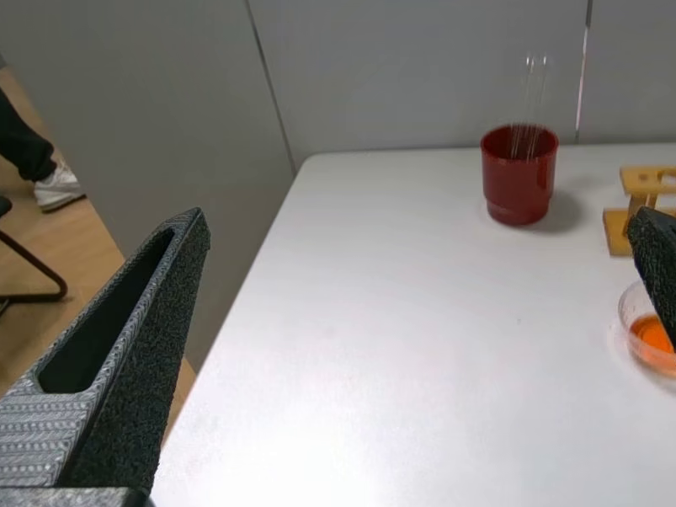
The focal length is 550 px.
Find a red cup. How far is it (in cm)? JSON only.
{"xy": [521, 210], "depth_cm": 59.0}
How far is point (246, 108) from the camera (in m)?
0.781
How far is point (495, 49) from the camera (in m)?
0.661
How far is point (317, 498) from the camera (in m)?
0.406
